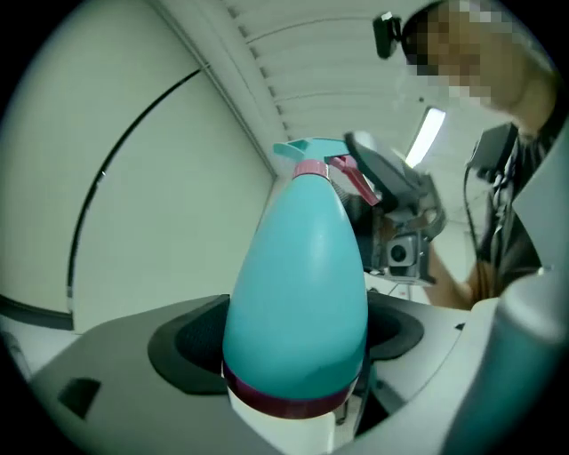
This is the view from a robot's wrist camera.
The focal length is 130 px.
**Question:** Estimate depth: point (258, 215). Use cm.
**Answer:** The camera is 201 cm from point (258, 215).

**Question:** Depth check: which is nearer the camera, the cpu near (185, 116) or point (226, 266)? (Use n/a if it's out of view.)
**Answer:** n/a

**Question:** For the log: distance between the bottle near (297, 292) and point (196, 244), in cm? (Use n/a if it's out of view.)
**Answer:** About 133 cm.

